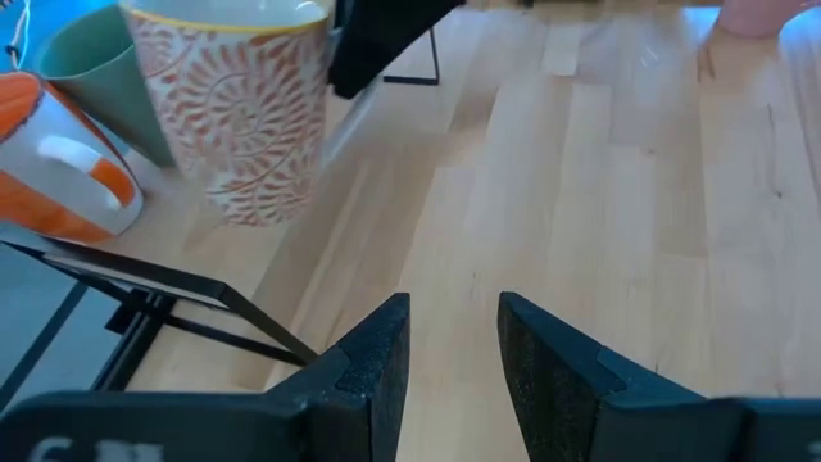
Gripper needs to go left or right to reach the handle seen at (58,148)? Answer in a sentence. With the gripper as reference, the handle seen at (58,148) sits to the left.
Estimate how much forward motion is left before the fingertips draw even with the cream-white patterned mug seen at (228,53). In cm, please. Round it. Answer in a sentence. The gripper's remaining advance to be level with the cream-white patterned mug seen at (228,53) is 8 cm.
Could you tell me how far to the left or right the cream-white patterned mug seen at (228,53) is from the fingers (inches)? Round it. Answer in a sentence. Centering the tool tip on the cream-white patterned mug seen at (228,53) calls for a sideways translation of 3 in left.
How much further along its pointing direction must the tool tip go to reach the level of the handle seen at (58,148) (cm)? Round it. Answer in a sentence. The forward offset of the handle seen at (58,148) from the gripper's fingertips along the gripper's axis is 16 cm.
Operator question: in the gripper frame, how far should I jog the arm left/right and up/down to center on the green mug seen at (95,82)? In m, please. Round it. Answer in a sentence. The sideways and vertical offset from the gripper's axis to the green mug seen at (95,82) is 0.23 m left and 0.06 m up.
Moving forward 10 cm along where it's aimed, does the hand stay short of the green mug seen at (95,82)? Yes.
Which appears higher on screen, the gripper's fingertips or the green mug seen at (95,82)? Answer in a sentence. In the camera image, the green mug seen at (95,82) appears higher than the gripper's fingertips.
